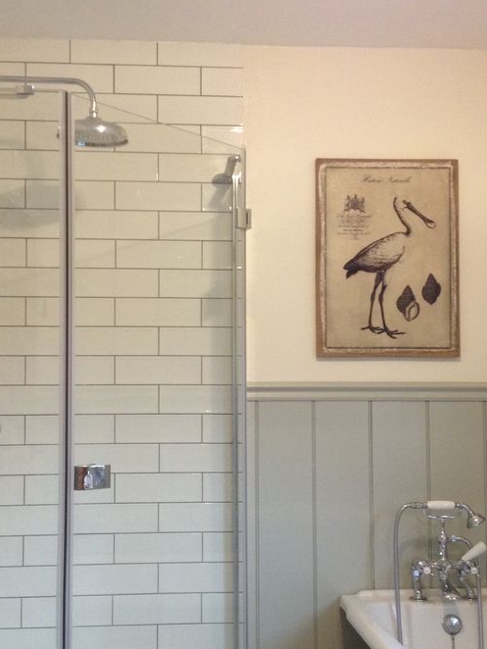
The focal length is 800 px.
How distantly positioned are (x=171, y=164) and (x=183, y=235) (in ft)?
0.67

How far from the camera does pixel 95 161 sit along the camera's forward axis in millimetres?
2059

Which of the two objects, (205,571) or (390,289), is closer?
(205,571)

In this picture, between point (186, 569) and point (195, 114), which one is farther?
point (195, 114)

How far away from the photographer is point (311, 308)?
111 inches

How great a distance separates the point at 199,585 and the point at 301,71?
5.87 ft

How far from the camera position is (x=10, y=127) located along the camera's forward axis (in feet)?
6.60

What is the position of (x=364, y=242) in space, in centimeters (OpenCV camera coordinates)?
(42, -29, 283)

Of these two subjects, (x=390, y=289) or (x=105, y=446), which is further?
(x=390, y=289)

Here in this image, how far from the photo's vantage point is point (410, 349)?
9.20 feet

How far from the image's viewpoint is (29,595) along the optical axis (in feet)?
6.40

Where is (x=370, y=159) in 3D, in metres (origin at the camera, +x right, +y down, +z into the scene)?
(0.45, -0.58, 2.86)

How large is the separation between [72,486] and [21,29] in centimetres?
163

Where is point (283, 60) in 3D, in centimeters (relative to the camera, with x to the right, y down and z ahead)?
(14, -93, 287)

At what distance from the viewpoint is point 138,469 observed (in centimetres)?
213

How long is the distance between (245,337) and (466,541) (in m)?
1.00

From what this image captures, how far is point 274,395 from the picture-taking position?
9.05 feet

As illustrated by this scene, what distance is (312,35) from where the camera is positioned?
279cm

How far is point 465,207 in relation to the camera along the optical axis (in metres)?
2.89

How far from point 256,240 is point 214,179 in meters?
0.48

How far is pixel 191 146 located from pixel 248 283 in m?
0.63
